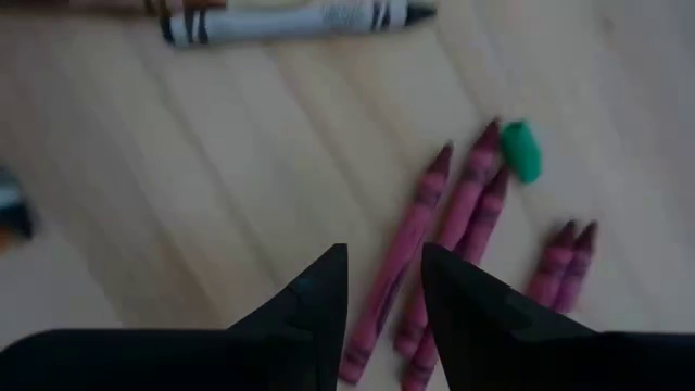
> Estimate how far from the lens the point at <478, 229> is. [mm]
130 mm or so.
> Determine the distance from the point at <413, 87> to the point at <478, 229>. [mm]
approx 58 mm
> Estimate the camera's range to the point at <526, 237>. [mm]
It's roughly 141 mm from the lens.
